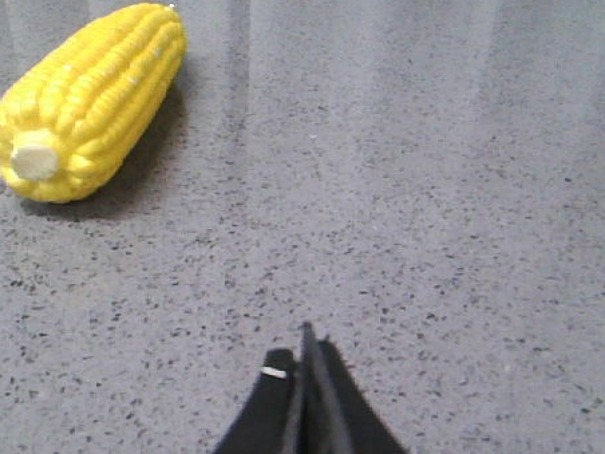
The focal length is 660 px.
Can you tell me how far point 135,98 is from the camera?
262 millimetres

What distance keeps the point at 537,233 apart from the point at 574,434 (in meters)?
0.10

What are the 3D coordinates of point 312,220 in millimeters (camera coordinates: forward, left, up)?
(258, -4, 3)

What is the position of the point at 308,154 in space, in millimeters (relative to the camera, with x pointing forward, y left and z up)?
(303, -3, 33)

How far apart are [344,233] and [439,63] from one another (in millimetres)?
206

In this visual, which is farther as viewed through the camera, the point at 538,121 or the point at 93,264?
the point at 538,121

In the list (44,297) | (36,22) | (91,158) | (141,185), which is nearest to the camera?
(44,297)

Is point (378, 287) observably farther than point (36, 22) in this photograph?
No

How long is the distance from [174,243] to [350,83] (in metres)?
0.18

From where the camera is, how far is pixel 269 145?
0.31m

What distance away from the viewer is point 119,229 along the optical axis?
24.4cm

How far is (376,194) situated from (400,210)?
14mm

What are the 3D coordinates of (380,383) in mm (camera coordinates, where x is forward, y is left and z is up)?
(190, -22, -45)

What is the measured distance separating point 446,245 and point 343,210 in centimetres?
4.3

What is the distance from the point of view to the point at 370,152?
1.014ft

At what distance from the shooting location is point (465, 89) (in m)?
0.38

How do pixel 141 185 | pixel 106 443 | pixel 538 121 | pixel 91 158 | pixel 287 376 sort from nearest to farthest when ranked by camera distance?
1. pixel 287 376
2. pixel 106 443
3. pixel 91 158
4. pixel 141 185
5. pixel 538 121

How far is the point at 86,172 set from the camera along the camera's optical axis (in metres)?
0.23

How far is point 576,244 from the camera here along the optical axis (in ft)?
0.84

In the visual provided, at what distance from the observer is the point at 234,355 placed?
0.639ft

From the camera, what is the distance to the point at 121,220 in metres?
0.25

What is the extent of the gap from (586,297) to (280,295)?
0.10 meters

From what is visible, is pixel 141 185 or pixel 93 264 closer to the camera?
pixel 93 264
